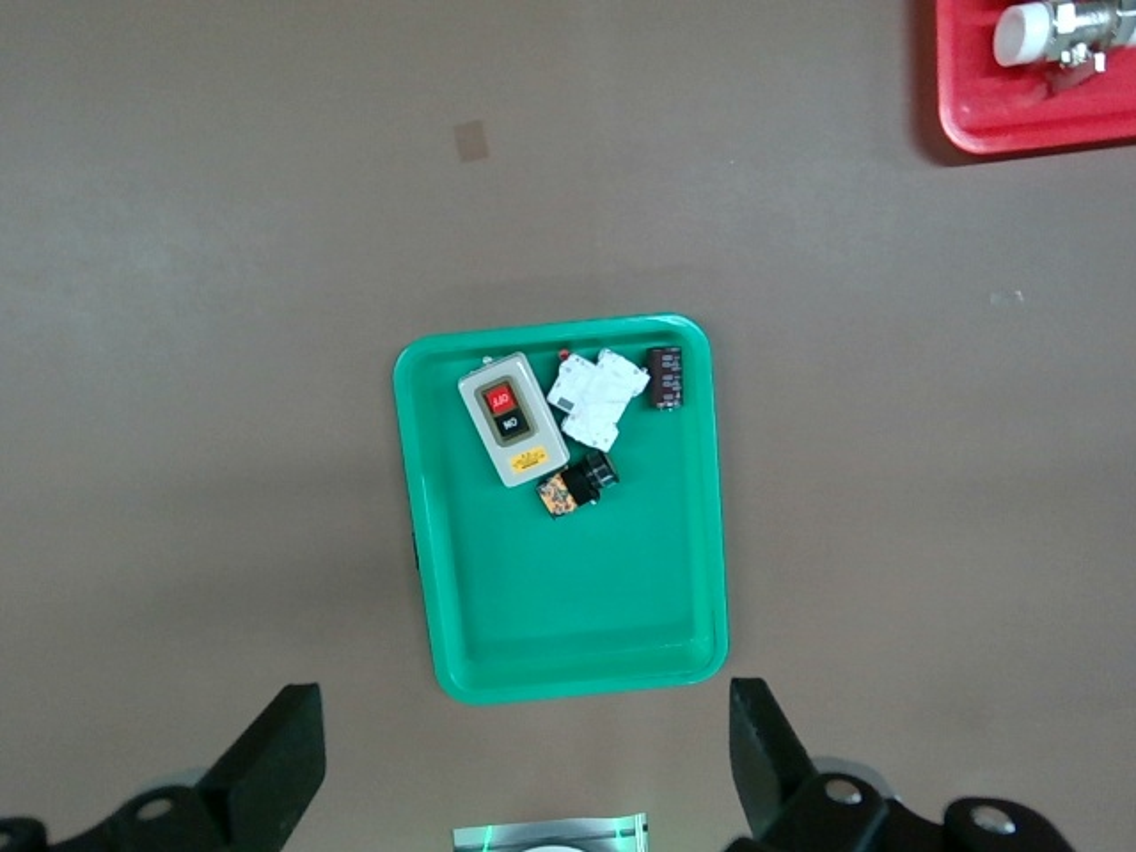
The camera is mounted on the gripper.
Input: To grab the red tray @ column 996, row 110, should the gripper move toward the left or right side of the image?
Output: right
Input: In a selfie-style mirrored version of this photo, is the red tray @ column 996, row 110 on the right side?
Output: no
